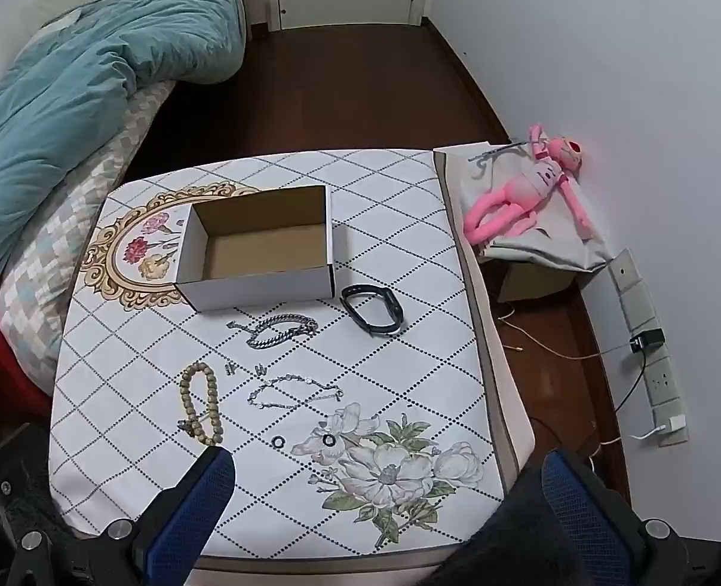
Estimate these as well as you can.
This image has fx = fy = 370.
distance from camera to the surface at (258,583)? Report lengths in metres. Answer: about 0.282 m
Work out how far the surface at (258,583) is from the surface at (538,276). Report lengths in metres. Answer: about 0.803 m
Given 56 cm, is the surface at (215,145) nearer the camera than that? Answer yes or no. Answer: no
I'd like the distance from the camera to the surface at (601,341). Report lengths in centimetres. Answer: about 76.6 cm
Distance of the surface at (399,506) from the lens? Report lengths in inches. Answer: about 12.7 in
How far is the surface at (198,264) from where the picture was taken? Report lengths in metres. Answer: about 0.435 m
